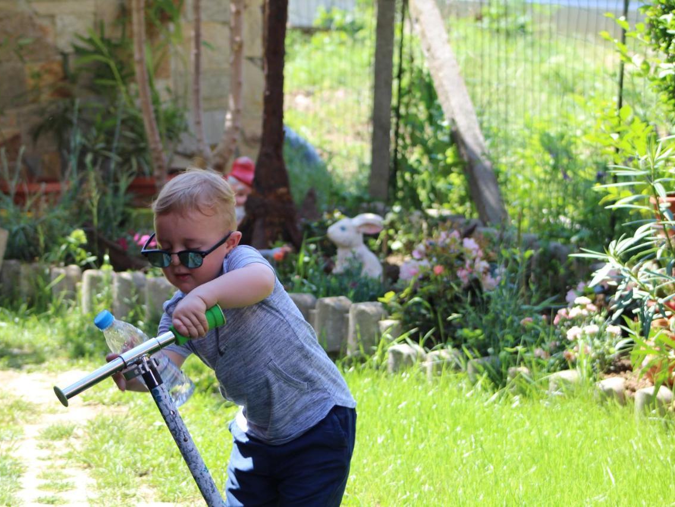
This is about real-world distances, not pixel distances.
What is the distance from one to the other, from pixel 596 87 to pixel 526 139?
6.47 m

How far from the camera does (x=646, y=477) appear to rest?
5.62m

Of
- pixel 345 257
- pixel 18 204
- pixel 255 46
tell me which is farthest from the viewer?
pixel 255 46

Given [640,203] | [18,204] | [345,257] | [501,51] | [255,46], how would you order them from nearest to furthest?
[640,203] < [345,257] < [18,204] < [255,46] < [501,51]

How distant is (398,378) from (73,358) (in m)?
2.19

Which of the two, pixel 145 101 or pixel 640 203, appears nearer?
pixel 640 203

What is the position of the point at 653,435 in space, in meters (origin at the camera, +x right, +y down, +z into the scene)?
(1.12, 0.65, 6.33)

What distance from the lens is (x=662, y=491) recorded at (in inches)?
215

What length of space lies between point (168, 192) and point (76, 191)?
801 cm

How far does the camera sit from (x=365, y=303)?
8.59 m

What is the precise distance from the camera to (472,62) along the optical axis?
52.1 ft

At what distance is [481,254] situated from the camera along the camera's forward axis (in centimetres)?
864

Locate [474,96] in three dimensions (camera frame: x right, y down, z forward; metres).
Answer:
(1.04, -1.19, 13.53)

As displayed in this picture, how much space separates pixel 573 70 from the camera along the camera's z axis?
13.9 m

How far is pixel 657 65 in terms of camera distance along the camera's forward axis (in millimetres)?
7429

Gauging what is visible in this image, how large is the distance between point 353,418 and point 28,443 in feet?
9.22

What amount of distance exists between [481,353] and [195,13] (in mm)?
3955

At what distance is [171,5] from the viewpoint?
13473 mm

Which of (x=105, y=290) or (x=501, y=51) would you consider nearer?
(x=105, y=290)

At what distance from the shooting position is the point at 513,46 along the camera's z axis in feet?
62.6

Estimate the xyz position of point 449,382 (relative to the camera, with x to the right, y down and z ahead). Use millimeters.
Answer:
(479, 550, 7618)

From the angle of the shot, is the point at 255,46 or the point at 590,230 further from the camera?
the point at 255,46

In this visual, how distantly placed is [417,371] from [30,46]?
6189 mm
